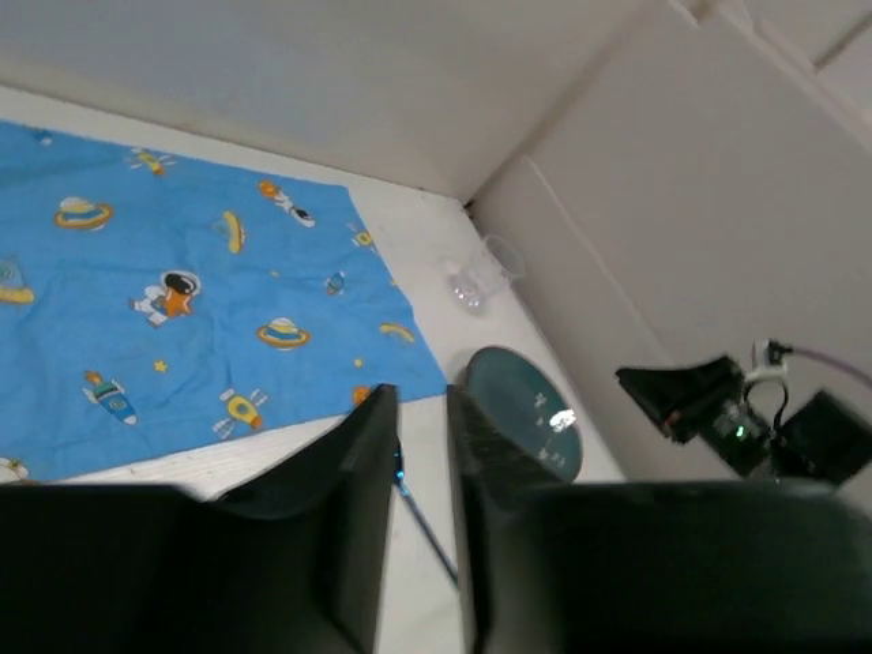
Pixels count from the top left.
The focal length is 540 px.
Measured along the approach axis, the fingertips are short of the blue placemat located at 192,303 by 26 cm.
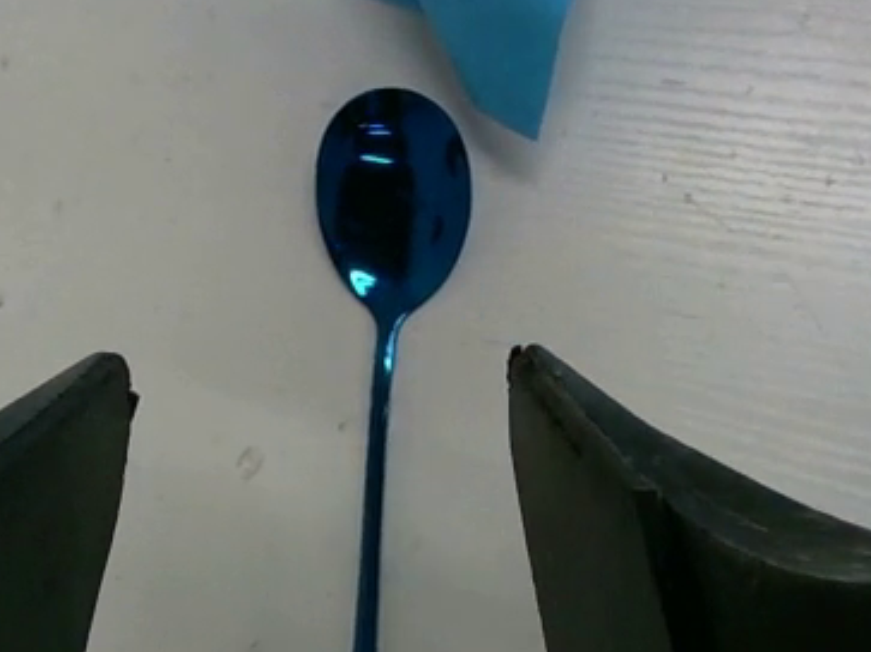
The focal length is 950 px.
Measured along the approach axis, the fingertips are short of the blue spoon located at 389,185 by 8 cm.
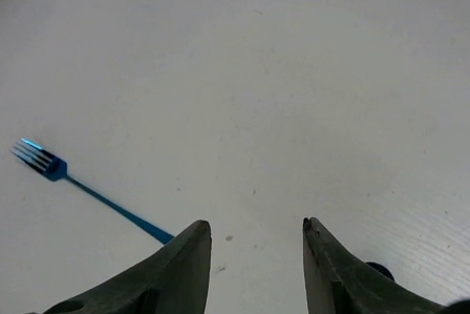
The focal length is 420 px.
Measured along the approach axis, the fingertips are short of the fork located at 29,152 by 21 cm.
